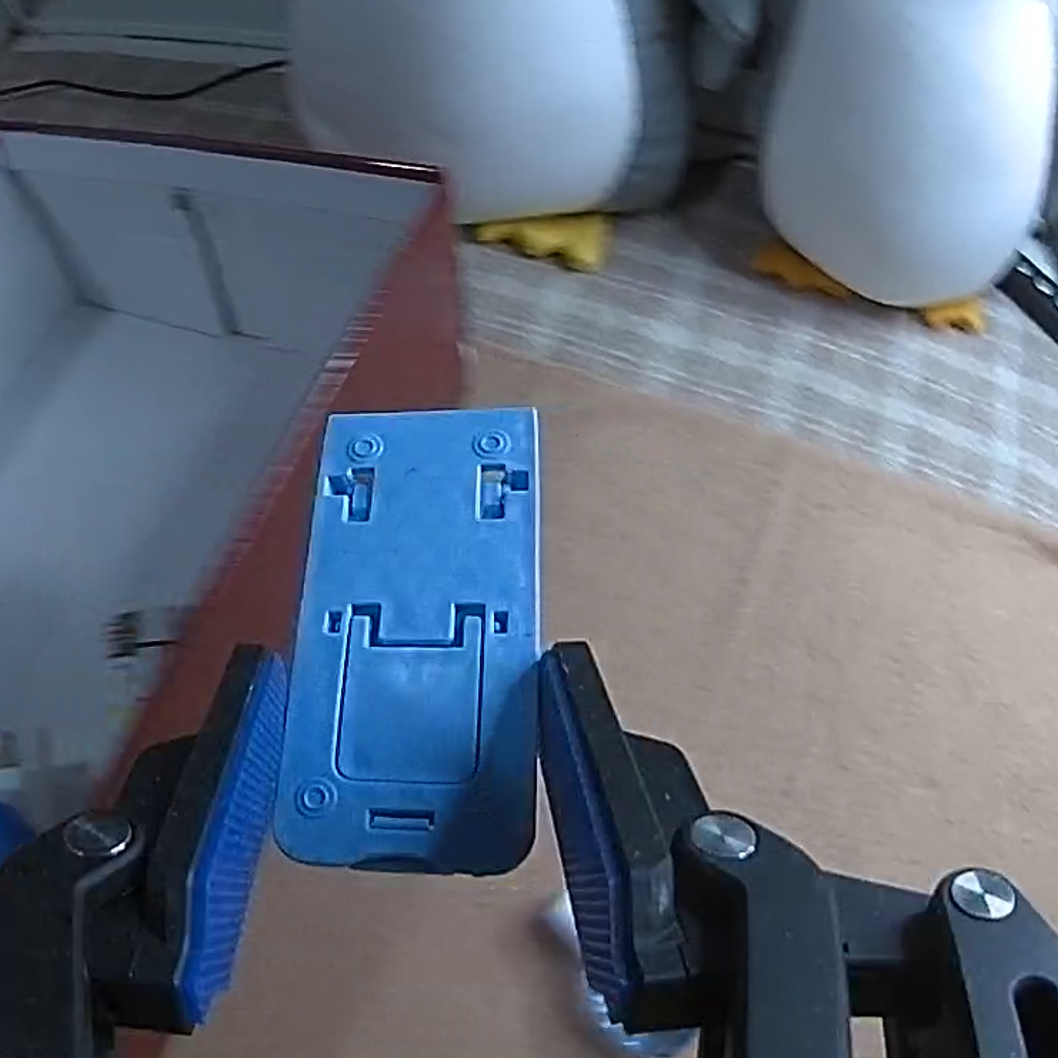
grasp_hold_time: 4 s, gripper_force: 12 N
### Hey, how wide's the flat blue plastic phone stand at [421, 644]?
0.035m

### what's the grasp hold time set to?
The grasp hold time is 4 s.

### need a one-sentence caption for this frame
A black gripper holds a flat blue plastic part over a tan surface beside an open box.

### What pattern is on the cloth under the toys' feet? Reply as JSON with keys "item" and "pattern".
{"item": "cloth", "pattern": "plaid"}

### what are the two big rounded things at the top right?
penguin plush toys

